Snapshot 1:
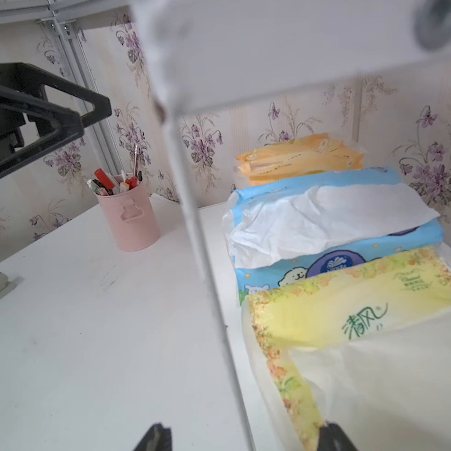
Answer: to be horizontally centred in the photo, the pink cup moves right.
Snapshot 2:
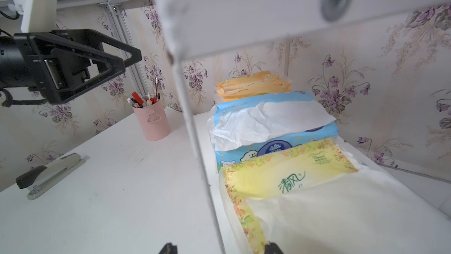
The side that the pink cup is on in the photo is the left.
